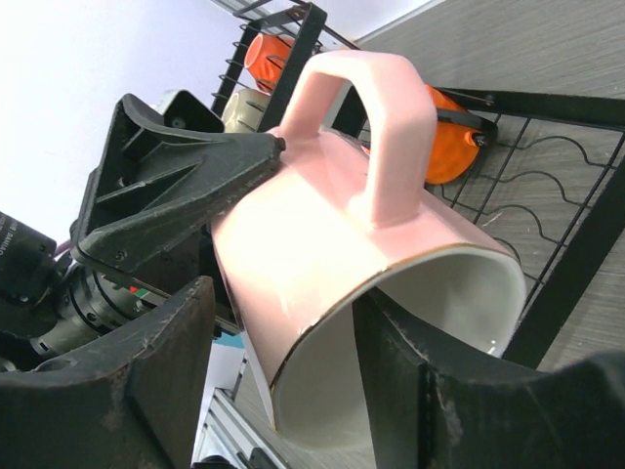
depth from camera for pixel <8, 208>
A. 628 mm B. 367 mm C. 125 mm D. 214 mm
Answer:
A. 628 mm
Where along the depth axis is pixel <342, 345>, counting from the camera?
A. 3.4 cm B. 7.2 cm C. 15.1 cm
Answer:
C. 15.1 cm
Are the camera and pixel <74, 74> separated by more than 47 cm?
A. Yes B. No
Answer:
A. Yes
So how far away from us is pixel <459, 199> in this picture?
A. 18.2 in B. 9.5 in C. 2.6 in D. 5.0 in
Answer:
A. 18.2 in
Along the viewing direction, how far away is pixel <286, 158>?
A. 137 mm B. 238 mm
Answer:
A. 137 mm
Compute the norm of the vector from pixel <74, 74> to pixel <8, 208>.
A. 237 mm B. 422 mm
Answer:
A. 237 mm
